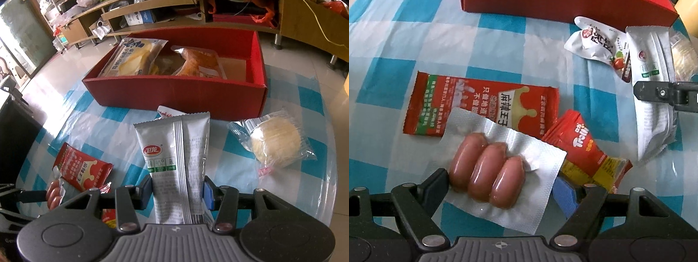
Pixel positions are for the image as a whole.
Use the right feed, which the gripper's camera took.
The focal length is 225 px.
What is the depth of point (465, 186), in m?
0.141
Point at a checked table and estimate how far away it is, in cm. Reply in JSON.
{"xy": [361, 88], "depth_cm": 20.2}
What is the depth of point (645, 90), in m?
0.171
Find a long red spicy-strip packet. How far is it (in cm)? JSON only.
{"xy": [471, 103], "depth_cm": 19.6}
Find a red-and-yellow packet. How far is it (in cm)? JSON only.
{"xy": [585, 157], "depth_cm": 16.6}
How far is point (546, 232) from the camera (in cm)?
17.8
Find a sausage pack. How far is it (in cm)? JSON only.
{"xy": [498, 175], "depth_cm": 14.1}
